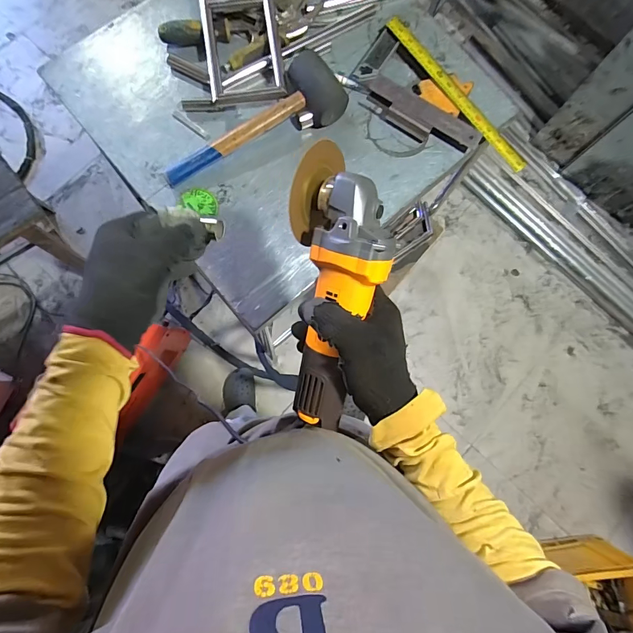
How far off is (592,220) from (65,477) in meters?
1.963

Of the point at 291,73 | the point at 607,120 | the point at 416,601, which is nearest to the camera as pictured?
the point at 416,601

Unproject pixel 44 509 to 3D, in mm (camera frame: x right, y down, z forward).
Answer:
(-210, 149, 292)

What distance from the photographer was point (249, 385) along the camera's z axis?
138.0 cm

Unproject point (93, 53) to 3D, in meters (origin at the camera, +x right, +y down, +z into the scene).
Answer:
(-0.366, -0.430, 0.622)

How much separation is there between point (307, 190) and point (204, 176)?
32.3cm

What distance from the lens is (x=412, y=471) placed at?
0.368 meters

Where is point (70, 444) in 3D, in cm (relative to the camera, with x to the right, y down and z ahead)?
(-19.9, 10.4, 30.7)

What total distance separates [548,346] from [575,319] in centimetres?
19.4

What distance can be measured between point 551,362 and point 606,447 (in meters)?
0.398

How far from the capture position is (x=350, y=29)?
0.660 meters

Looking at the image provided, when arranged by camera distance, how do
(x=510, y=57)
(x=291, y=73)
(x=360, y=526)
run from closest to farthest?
(x=360, y=526)
(x=291, y=73)
(x=510, y=57)

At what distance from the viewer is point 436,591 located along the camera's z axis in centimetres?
20.8

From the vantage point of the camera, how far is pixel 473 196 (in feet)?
5.335

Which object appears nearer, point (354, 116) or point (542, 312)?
point (354, 116)

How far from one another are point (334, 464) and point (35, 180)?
1758 millimetres

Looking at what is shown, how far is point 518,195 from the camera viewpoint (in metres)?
1.657

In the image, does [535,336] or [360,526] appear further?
[535,336]

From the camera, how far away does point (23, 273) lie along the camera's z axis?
55.80 inches

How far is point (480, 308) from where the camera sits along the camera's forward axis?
152.5 cm

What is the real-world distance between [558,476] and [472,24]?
1.986 m

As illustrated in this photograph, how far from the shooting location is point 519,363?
4.933 feet

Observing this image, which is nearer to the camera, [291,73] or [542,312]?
[291,73]
